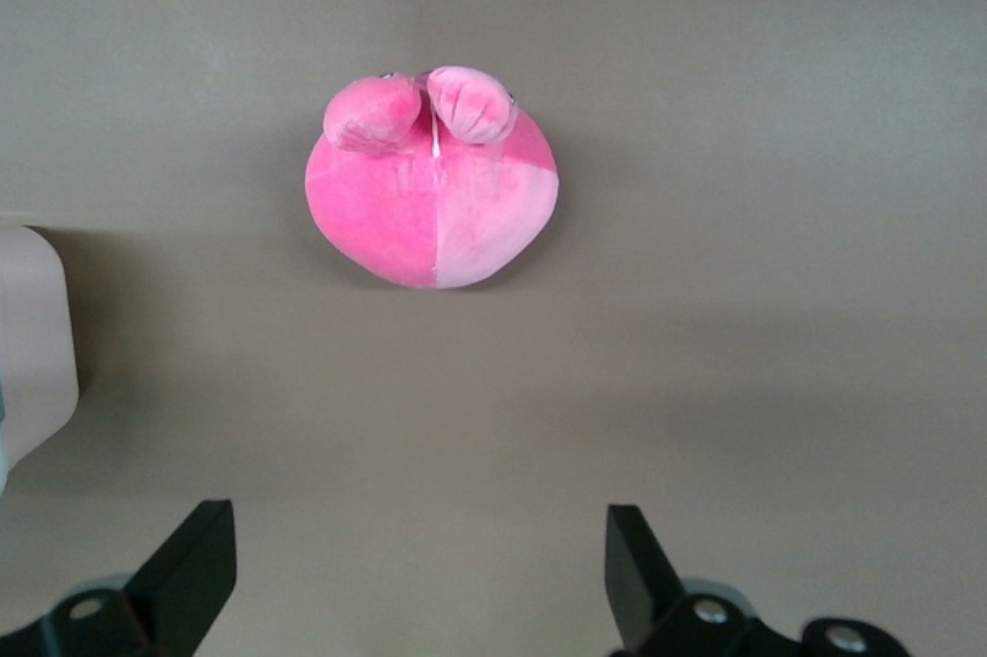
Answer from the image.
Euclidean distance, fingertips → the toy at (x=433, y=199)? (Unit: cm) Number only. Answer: 27.1
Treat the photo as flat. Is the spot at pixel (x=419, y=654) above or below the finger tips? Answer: below
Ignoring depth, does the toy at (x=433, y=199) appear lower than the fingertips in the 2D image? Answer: no
